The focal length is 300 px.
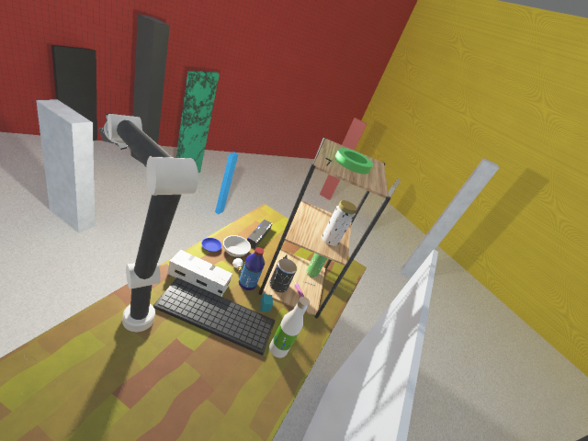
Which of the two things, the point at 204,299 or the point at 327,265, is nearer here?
the point at 204,299

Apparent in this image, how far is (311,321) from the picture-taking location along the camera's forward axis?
1073 millimetres

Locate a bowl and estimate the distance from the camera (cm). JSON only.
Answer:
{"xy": [211, 244], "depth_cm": 120.3}

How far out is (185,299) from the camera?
0.95 meters

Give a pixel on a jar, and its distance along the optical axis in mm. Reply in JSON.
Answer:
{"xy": [339, 223], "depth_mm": 949}

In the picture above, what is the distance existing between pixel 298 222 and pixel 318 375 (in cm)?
126.2

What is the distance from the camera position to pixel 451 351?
2428mm

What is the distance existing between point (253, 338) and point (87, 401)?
419 millimetres

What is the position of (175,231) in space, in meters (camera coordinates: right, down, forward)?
(-0.959, 0.093, 2.448)

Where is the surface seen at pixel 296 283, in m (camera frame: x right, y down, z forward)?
(0.009, 0.246, 1.186)

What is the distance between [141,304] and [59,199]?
1794 mm

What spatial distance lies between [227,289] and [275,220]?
1.695ft

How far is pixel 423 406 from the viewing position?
1.95m

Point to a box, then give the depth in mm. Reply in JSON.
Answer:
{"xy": [259, 233], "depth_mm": 1305}

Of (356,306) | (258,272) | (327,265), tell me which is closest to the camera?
(258,272)

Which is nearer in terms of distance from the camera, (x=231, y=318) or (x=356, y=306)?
(x=231, y=318)

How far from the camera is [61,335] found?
76.5 cm

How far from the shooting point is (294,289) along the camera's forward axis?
1.16 meters

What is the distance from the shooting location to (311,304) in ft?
3.69

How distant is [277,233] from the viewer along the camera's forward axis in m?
1.41
